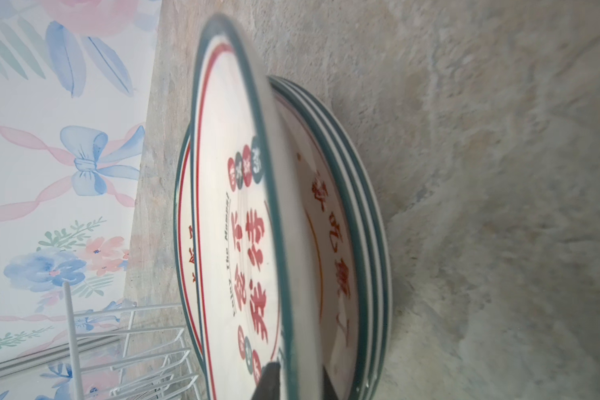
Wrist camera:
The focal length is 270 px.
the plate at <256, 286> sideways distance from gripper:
Left 1.7 cm
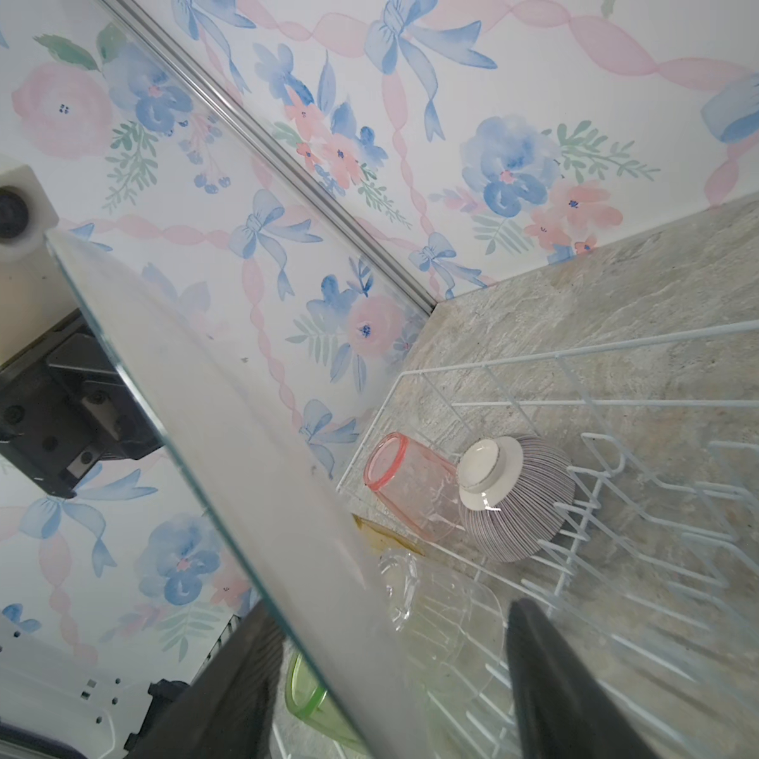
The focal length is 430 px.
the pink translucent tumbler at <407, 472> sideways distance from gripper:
Right 1.7 cm
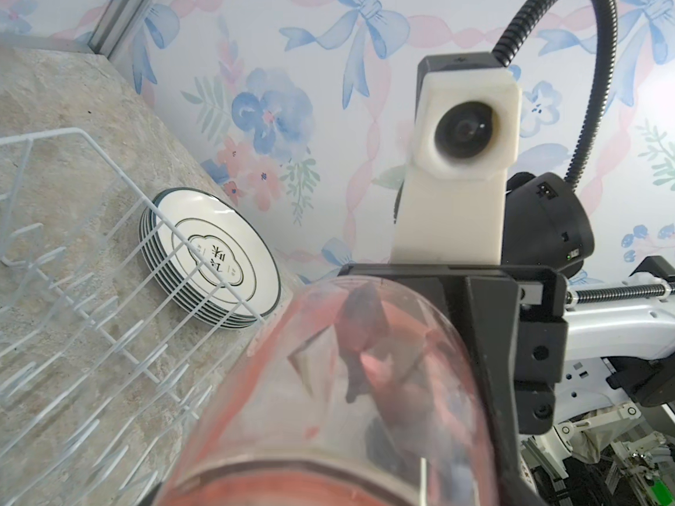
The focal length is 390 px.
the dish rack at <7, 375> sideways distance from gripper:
Left 24.9 cm
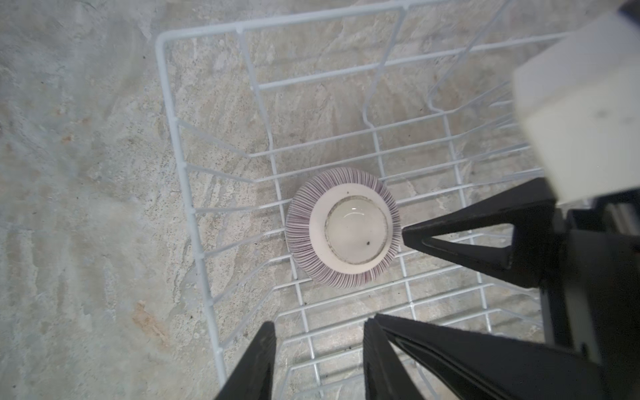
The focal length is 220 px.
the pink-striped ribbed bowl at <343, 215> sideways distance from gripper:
Right 2.4 cm
